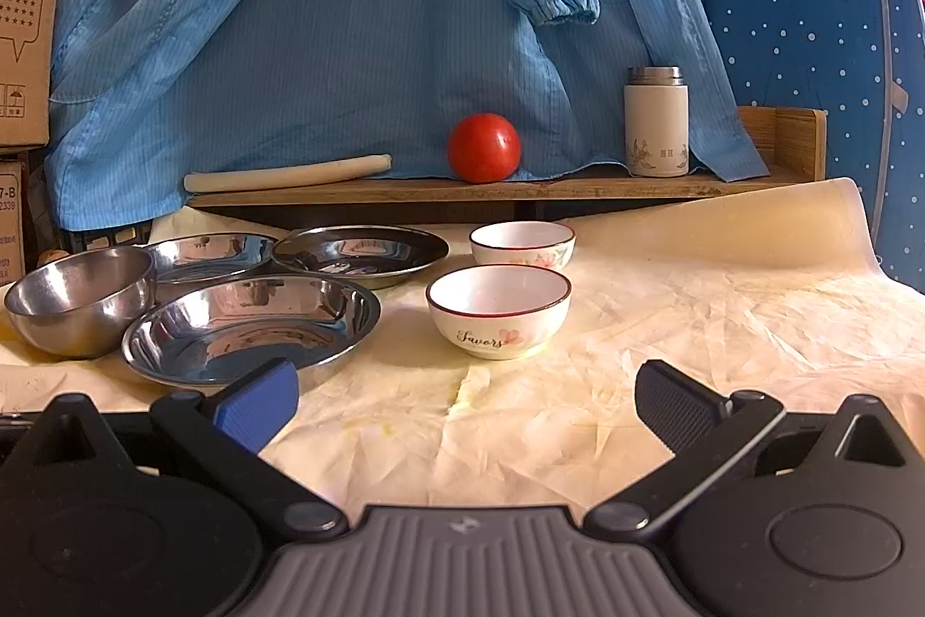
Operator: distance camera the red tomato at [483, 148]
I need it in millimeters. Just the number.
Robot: 491
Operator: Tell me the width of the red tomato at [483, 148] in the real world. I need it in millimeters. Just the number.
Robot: 71
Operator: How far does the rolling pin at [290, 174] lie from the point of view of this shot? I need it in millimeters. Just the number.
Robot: 536
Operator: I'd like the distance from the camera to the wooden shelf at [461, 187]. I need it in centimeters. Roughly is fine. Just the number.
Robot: 50
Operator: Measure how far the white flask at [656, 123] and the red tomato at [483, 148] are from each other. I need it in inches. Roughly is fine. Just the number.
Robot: 7
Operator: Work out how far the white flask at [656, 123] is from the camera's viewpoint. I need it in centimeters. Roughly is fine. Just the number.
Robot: 48
